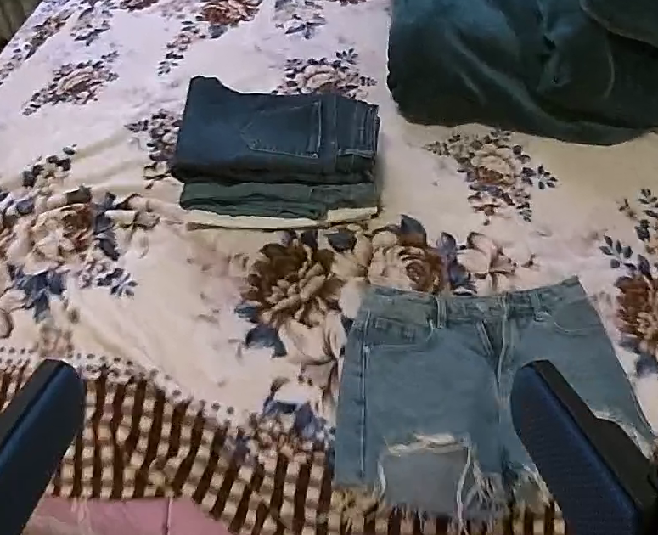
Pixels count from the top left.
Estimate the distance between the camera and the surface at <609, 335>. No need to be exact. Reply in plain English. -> Looking through the camera, the surface at <609, 335> is about 30 in away.
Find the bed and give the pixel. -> <138, 468>
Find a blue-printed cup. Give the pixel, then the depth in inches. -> I can't find the blue-printed cup in this picture.
